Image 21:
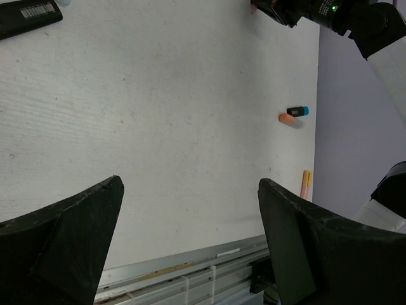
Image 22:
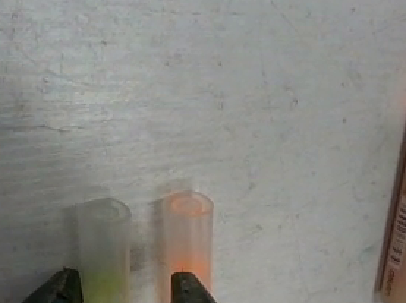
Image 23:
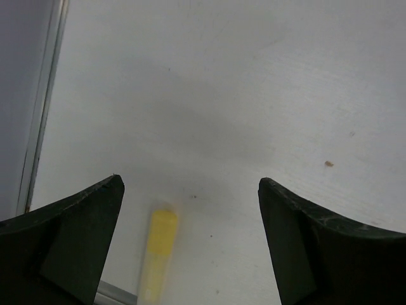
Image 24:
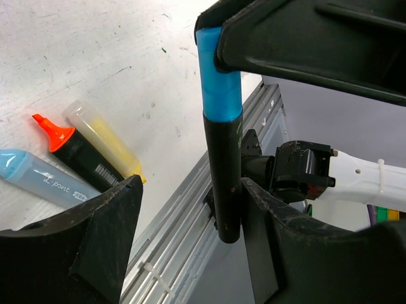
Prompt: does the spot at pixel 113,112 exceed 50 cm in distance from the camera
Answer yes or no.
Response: no

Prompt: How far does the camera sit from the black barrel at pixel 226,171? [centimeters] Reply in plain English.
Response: The scene depth at the black barrel at pixel 226,171 is 11.1 cm.

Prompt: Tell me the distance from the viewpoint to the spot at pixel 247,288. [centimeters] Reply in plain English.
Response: The distance from the camera to the spot at pixel 247,288 comes out to 48.4 cm.

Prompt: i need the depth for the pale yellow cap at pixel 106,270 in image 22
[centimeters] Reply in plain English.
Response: Measured from the camera, the pale yellow cap at pixel 106,270 in image 22 is 14.9 cm away.

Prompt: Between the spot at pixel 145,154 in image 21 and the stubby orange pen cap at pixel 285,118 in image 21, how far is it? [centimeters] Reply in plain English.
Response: The real-world distance between the stubby orange pen cap at pixel 285,118 in image 21 and the spot at pixel 145,154 in image 21 is approximately 40.4 cm.

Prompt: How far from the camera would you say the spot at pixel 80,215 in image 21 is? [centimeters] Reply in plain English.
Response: In camera coordinates, the spot at pixel 80,215 in image 21 has a depth of 9.9 cm.

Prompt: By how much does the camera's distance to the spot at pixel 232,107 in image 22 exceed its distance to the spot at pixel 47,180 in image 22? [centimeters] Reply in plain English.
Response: Subtracting the depth of the spot at pixel 47,180 in image 22 from that of the spot at pixel 232,107 in image 22 gives 2.1 cm.

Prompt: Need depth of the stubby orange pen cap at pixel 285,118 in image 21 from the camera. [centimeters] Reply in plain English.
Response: Measured from the camera, the stubby orange pen cap at pixel 285,118 in image 21 is 61.5 cm away.

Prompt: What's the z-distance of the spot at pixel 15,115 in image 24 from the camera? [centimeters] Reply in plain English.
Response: Judging by eye, the spot at pixel 15,115 in image 24 is 18.1 cm from the camera.

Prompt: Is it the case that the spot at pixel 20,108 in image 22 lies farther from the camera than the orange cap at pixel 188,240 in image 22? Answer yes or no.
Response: no

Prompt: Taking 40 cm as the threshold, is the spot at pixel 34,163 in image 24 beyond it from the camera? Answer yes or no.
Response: no

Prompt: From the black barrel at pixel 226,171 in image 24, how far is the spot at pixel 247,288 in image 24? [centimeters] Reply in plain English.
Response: From the black barrel at pixel 226,171 in image 24 to the spot at pixel 247,288 in image 24 it is 46.0 cm.

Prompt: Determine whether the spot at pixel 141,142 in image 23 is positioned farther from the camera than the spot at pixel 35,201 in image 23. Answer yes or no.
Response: no

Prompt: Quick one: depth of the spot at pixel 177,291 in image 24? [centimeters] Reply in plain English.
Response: The scene depth at the spot at pixel 177,291 in image 24 is 32.2 cm.

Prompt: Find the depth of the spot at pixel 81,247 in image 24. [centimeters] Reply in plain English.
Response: The camera is separated from the spot at pixel 81,247 in image 24 by 7.5 cm.

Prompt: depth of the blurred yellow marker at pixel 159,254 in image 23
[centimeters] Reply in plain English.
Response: The z-distance from the camera to the blurred yellow marker at pixel 159,254 in image 23 is 22.6 cm.

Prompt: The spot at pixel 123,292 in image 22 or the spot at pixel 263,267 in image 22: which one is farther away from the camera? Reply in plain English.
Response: Ranking the spot at pixel 123,292 in image 22 and the spot at pixel 263,267 in image 22 by depth, the farther comes out as the spot at pixel 263,267 in image 22.

